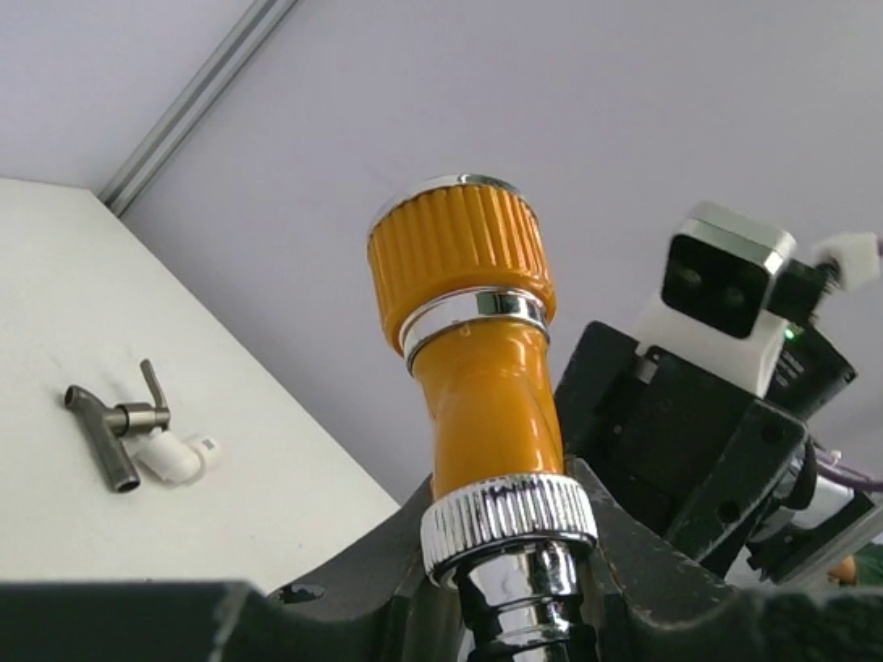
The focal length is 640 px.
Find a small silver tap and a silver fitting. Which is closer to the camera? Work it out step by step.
Small silver tap: at (105, 426), depth ~ 53.1 cm
Silver fitting: at (464, 306), depth ~ 11.9 cm
Depths: 11.9 < 53.1
Closer to the camera: silver fitting
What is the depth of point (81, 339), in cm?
60.7
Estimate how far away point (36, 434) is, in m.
0.491
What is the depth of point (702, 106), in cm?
76.7
